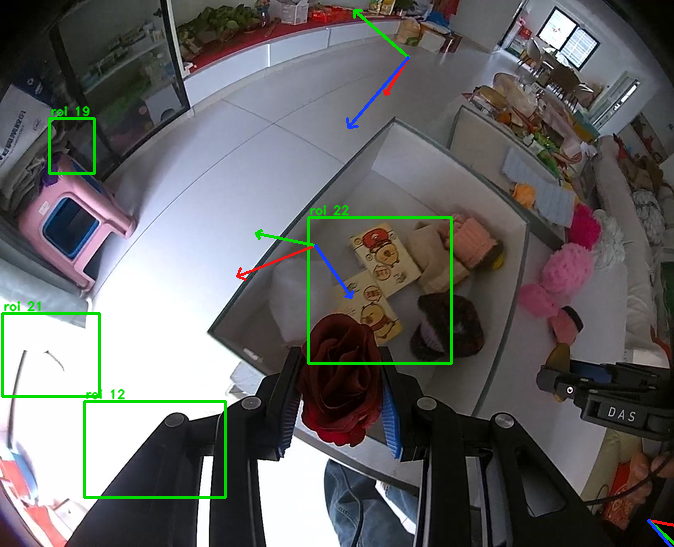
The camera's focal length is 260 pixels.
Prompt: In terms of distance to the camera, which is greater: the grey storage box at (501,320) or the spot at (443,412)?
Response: grey storage box at (501,320)

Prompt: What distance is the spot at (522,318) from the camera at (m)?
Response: 0.314

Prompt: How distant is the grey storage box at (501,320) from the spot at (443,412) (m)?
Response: 0.187

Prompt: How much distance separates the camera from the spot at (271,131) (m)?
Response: 1.013

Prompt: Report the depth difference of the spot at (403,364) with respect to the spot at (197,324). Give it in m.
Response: -0.500

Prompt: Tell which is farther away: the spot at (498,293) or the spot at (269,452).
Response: spot at (498,293)

